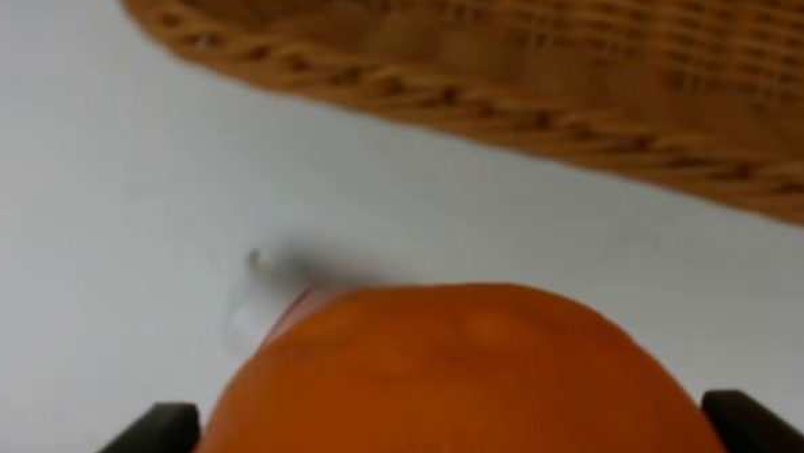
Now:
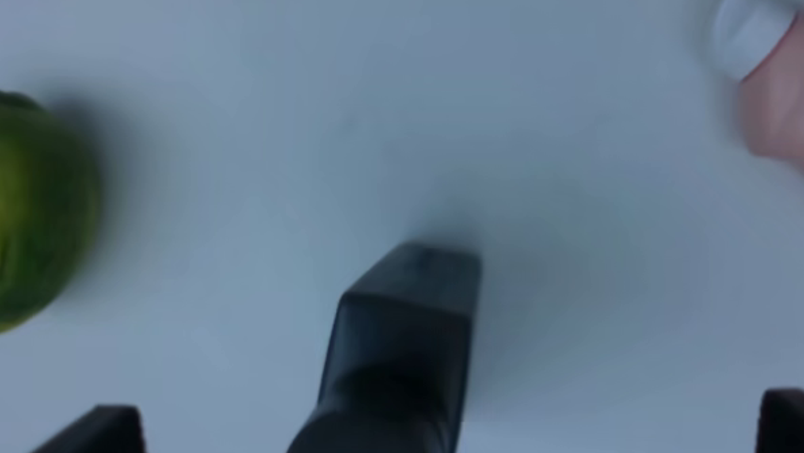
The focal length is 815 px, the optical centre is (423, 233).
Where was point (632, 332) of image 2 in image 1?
out of view
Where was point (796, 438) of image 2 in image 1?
on the gripper
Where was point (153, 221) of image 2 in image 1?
out of view
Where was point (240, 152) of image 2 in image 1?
out of view
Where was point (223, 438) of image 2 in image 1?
out of view
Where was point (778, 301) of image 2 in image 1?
out of view
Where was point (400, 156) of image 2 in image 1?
out of view
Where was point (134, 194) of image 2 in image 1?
out of view
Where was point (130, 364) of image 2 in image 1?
out of view
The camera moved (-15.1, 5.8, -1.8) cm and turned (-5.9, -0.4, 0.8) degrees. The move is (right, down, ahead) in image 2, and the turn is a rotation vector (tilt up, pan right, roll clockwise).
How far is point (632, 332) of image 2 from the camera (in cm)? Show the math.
Same point in image 1: out of view, so can't triangulate
Depth by eye ≈ 30.7 cm
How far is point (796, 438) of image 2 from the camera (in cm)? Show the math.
Same point in image 1: it moves with the camera, so can't triangulate
Depth by eye ≈ 10.6 cm
